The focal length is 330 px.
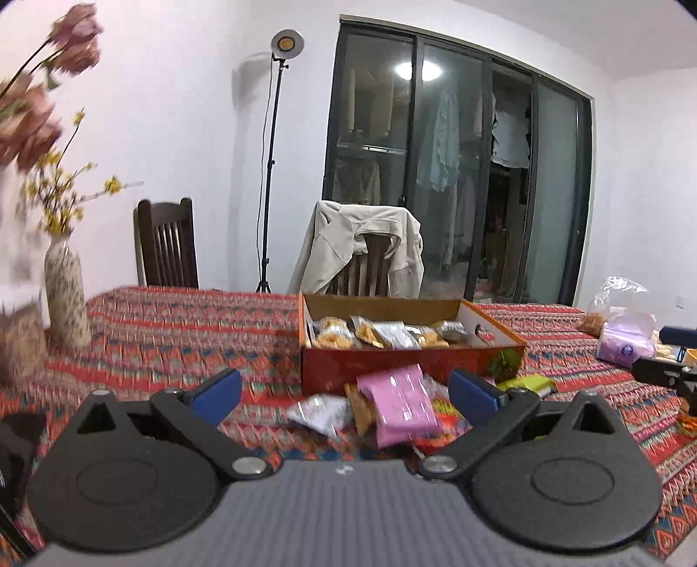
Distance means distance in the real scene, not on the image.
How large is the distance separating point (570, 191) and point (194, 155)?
279.7 cm

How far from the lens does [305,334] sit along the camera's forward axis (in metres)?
0.413

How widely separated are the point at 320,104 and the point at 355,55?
1.725 ft

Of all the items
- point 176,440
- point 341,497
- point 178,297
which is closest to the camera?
point 341,497

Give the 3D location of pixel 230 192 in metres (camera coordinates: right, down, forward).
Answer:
(-0.723, -0.611, 1.872)

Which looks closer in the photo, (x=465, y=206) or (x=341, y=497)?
(x=341, y=497)

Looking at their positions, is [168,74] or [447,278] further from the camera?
[447,278]

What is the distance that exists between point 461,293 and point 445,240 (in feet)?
1.436

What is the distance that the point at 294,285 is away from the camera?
4.812 feet

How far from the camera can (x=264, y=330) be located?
1.880ft

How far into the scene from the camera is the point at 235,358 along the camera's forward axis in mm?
458

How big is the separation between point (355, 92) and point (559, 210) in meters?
1.890

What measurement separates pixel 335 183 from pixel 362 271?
0.968 metres

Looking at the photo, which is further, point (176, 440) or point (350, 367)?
point (350, 367)

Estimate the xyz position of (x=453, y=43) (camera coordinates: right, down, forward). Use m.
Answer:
(0.789, -1.826, 1.802)

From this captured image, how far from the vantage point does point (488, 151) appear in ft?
6.876

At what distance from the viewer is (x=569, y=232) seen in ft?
7.641

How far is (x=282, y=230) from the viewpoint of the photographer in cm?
197.7

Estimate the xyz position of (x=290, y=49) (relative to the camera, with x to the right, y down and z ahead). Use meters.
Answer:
(-0.305, -1.311, 1.402)

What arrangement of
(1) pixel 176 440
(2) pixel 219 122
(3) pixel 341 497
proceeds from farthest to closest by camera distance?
(2) pixel 219 122, (1) pixel 176 440, (3) pixel 341 497

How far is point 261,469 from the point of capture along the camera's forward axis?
0.058 meters

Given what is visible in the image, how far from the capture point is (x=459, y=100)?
6.698ft

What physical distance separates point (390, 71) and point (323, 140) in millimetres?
766
